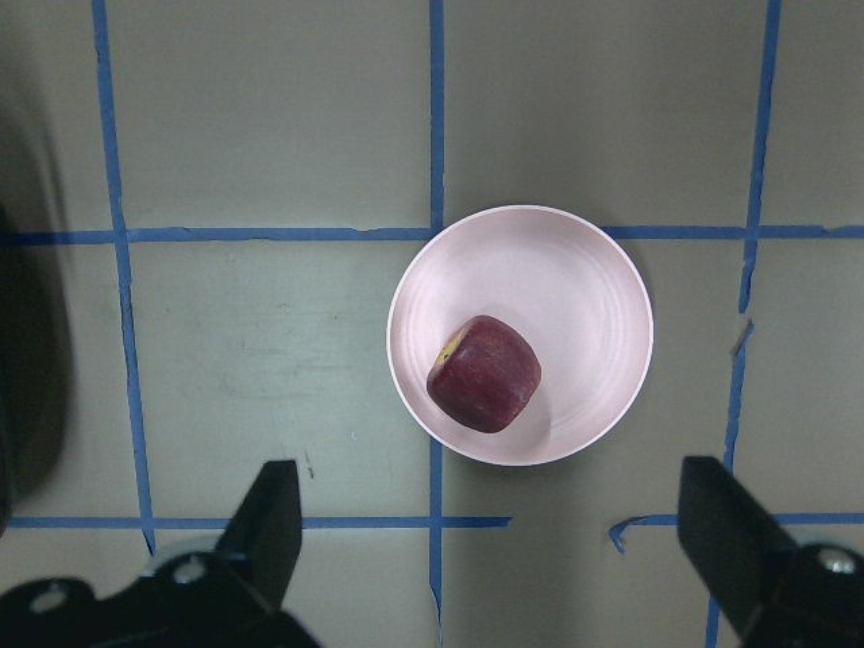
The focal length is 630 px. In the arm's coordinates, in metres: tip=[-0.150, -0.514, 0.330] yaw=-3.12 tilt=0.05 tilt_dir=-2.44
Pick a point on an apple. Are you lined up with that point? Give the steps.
Apple: pixel (483, 374)
Where the gripper would land: (452, 297)
Error right in the image ≈ 0.018 m
Error up in the image ≈ -0.041 m
Image right, in the arm's axes = (cos(yaw), sin(yaw)) = (cos(-3.12), sin(-3.12)) = (-1.000, -0.022)
Image up, in the arm's axes = (-sin(yaw), cos(yaw)) = (0.022, -1.000)
Move = error right · image right + error up · image up = 0.018 · (-1.000, -0.022) + (-0.041) · (0.022, -1.000) = (-0.019, 0.041) m
Target = tip + move = (-0.150, -0.514) + (-0.019, 0.041) = (-0.169, -0.473) m
Distance to move = √((-0.019)² + 0.041²) = 0.045 m
Lined up (within 0.02 m)? 0.045 ≥ 0.02, so no
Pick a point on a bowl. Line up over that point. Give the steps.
Bowl: pixel (532, 266)
Where the gripper would land: (452, 297)
Error right in the image ≈ 0.061 m
Error up in the image ≈ 0.022 m
Image right, in the arm's axes = (cos(yaw), sin(yaw)) = (cos(-3.12), sin(-3.12)) = (-1.000, -0.022)
Image up, in the arm's axes = (-sin(yaw), cos(yaw)) = (0.022, -1.000)
Move = error right · image right + error up · image up = 0.061 · (-1.000, -0.022) + 0.022 · (0.022, -1.000) = (-0.061, -0.023) m
Target = tip + move = (-0.150, -0.514) + (-0.061, -0.023) = (-0.211, -0.537) m
Distance to move = √((-0.061)² + (-0.023)²) = 0.065 m
Lined up before the move (within 0.02 m)? 0.065 ≥ 0.02, so no
